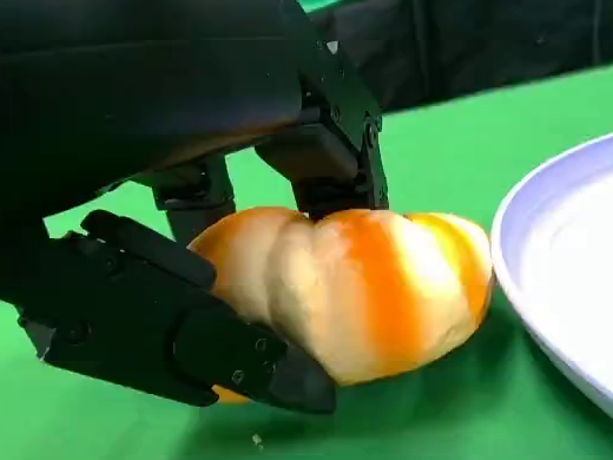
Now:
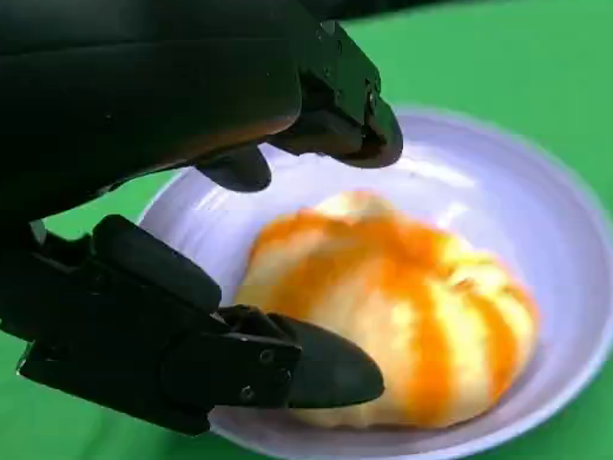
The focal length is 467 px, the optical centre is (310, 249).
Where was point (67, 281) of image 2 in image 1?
on the gripper
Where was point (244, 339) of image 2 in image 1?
on the gripper
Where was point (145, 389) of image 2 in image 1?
on the gripper
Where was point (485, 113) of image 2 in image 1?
out of view
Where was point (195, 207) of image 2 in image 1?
[538, 226]
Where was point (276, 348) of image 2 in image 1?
on the gripper
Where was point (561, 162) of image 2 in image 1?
out of view
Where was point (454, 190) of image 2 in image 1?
out of view
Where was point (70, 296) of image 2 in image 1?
on the gripper
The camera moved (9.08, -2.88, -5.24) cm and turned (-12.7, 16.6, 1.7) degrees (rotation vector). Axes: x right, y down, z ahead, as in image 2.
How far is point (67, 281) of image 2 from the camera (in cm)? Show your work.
Match in image 1: it moves with the camera, so can't triangulate
Estimated depth ≈ 8.1 cm
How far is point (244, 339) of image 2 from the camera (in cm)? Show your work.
Match in image 1: it moves with the camera, so can't triangulate
Estimated depth ≈ 9.7 cm
